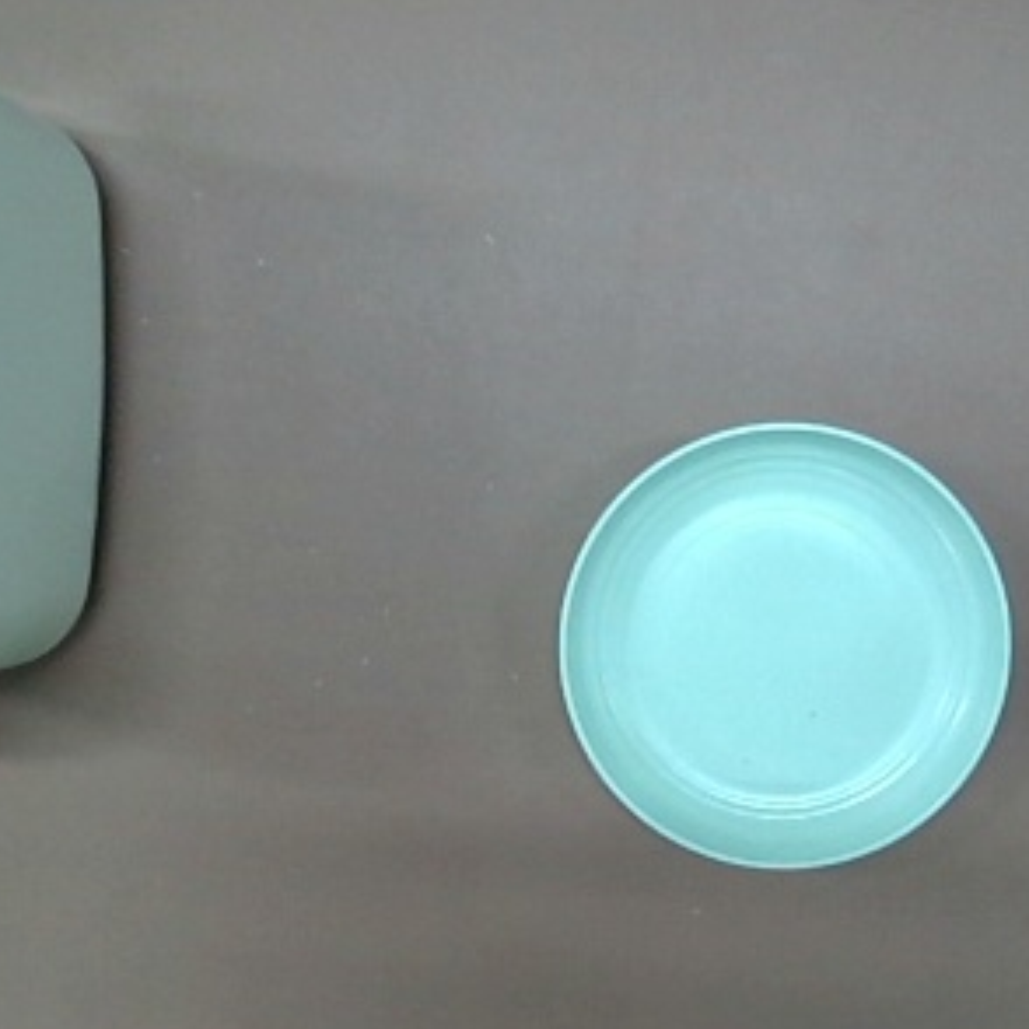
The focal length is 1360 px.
- Does a 0.5 m opening suffice to grasp the blue plate at (782, 610) across its width? True or false?
- True.
- What depth would a depth sensor at the camera report for the blue plate at (782, 610)? Answer in meters.
- 0.618 m.
